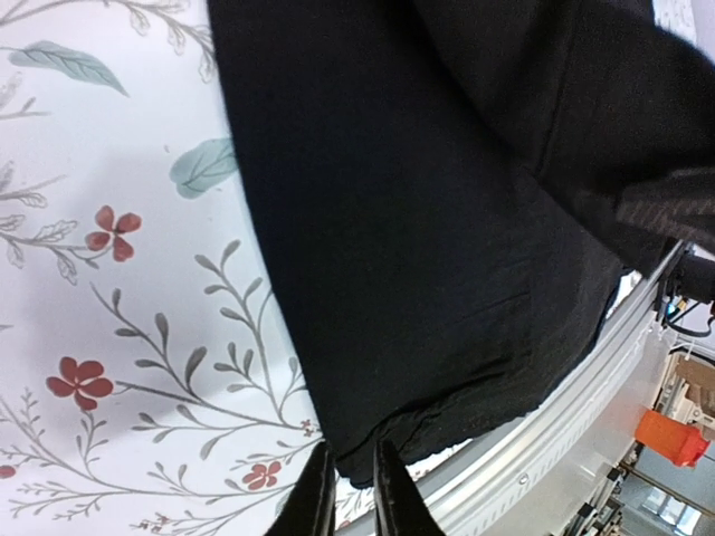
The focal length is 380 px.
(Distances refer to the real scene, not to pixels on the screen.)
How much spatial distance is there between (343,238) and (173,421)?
8.1 cm

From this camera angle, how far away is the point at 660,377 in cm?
60.8

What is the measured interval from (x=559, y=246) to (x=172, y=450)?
182mm

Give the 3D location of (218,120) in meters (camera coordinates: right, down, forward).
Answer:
(-0.036, -0.038, 0.092)

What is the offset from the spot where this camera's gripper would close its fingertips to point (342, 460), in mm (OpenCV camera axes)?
(-5, 29, 48)

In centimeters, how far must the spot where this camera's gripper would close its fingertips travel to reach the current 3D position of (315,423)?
4.6

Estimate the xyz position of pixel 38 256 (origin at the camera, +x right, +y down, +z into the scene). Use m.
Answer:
(-0.082, -0.002, 0.075)

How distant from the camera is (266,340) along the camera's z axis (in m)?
0.117

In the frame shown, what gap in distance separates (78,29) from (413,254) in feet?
0.406

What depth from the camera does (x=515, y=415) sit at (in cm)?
19.2

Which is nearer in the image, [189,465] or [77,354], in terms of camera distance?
[77,354]

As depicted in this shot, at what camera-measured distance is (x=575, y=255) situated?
17.2 cm

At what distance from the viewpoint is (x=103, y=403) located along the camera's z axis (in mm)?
92

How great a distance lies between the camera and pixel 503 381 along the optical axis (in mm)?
175

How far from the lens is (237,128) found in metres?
0.094

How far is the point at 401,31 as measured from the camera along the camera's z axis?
10.3 cm

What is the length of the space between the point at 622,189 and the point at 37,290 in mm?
155

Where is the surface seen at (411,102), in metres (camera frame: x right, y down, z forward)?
(0.018, -0.051, 0.112)

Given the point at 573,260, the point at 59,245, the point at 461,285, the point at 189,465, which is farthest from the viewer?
the point at 573,260

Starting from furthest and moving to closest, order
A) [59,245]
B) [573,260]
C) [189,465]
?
[573,260] > [189,465] > [59,245]

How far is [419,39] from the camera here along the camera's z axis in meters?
0.106

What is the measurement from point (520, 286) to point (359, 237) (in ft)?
0.276

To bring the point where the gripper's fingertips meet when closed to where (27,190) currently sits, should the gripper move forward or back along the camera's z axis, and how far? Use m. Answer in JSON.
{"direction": "back", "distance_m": 0.024}

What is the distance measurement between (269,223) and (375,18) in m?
0.070

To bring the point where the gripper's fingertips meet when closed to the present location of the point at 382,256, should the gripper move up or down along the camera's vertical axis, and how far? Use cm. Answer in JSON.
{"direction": "up", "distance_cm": 5.4}

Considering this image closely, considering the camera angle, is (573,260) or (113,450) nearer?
(113,450)

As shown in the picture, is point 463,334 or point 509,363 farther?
point 509,363
